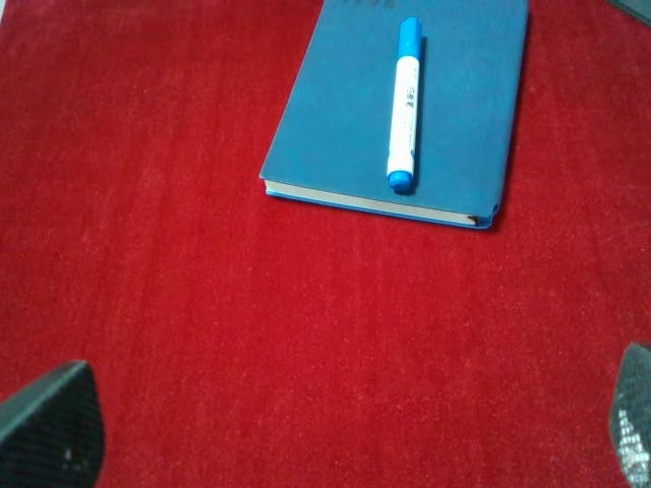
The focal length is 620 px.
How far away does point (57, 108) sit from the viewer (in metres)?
0.48

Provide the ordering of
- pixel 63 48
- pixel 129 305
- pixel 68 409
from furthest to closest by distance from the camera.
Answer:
pixel 63 48, pixel 129 305, pixel 68 409

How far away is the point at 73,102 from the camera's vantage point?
487 mm

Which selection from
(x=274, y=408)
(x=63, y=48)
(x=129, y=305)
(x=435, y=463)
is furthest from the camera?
(x=63, y=48)

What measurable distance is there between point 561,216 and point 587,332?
0.259ft

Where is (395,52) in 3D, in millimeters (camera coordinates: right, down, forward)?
(51, -139, 456)

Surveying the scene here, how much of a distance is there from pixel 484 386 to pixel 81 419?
27.4 centimetres

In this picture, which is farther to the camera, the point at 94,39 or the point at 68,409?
the point at 94,39

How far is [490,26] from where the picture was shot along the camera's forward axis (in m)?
0.46

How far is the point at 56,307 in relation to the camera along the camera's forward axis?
1.293 feet

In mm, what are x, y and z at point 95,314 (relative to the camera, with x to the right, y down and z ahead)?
(-144, 46, 389)

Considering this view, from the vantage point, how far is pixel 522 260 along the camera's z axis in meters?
0.38

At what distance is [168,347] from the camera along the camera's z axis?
37.3 centimetres

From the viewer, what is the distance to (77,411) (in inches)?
4.19

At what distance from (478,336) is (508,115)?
15.9cm

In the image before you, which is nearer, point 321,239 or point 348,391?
point 348,391

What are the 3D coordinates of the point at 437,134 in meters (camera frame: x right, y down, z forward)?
(0.076, -0.071, 0.416)

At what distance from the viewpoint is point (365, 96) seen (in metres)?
0.44

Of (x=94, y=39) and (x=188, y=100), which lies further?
(x=94, y=39)

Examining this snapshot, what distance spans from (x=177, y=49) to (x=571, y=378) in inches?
15.04

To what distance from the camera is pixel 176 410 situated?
35.3 centimetres

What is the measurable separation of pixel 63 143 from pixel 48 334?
0.509 ft

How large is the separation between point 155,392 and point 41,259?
12.9 cm
